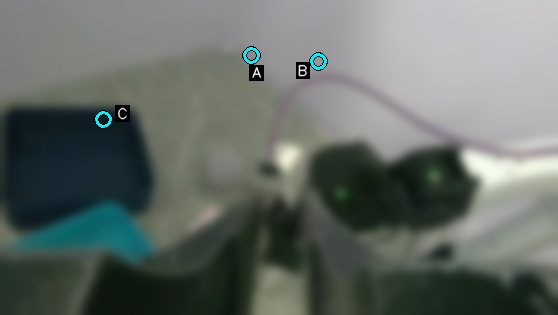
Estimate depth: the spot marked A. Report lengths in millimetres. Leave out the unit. 1001
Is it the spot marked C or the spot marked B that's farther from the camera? spot marked B
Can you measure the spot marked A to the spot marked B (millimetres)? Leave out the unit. 217
